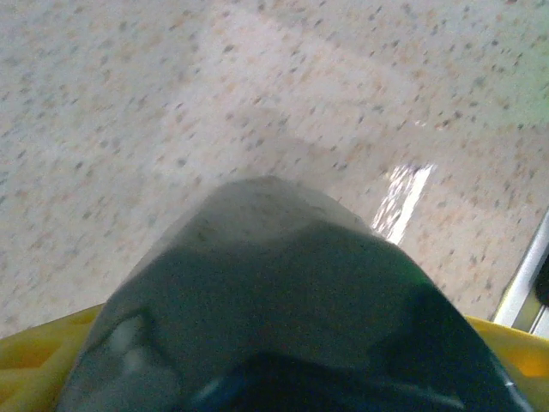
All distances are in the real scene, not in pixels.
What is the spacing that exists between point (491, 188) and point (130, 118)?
6.09 inches

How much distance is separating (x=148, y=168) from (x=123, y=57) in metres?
0.046

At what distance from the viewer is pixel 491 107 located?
13.7 cm

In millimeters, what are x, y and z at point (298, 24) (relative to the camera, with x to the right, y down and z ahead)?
(10, -73, 134)

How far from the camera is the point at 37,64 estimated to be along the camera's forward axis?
0.136 meters

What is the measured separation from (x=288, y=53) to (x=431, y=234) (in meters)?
0.097

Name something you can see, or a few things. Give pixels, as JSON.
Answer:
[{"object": "dark mug", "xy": [274, 292]}]

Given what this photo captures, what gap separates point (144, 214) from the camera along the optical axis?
143 mm

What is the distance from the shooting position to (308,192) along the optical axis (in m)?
0.140

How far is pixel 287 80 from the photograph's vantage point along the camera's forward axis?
136 mm

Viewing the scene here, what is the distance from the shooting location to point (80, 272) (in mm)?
146

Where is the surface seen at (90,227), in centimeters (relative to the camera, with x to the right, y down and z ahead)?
(-8.0, 0.9, 14.4)

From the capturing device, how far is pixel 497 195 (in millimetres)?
141

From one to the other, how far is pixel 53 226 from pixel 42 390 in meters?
0.106

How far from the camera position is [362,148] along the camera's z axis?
0.139 meters
